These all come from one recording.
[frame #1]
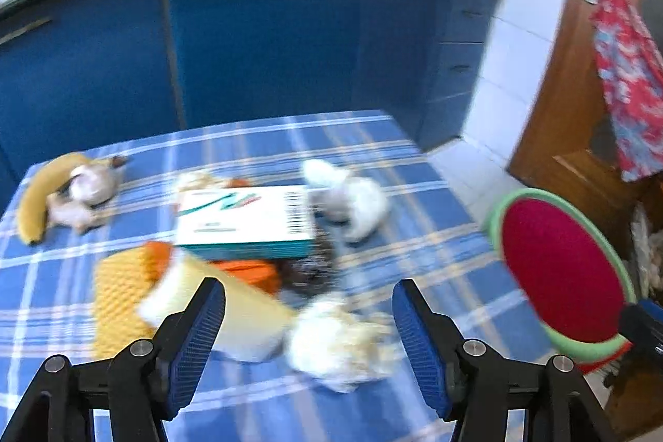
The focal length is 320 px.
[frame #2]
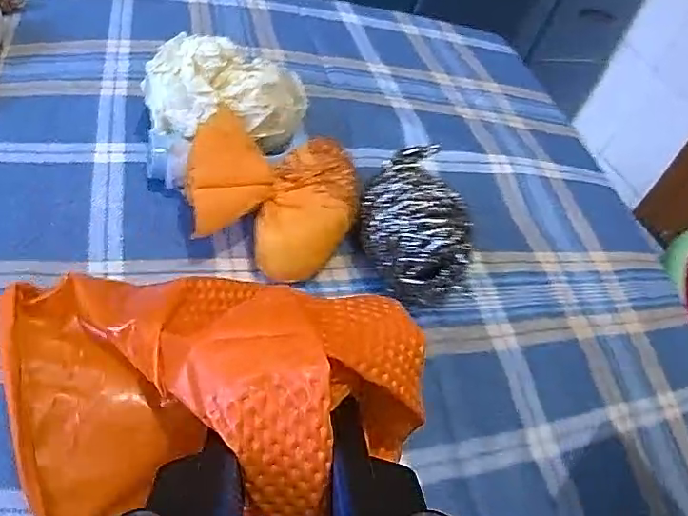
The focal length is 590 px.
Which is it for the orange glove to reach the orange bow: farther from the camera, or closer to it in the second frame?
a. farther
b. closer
a

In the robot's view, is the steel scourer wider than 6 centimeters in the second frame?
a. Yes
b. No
b

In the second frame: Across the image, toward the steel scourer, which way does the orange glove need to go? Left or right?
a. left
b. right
b

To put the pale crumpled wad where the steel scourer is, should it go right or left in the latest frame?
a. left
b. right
b

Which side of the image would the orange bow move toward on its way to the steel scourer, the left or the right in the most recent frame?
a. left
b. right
b

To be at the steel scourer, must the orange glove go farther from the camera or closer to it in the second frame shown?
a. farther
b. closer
a

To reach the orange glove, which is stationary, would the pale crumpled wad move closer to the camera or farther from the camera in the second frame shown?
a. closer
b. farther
a

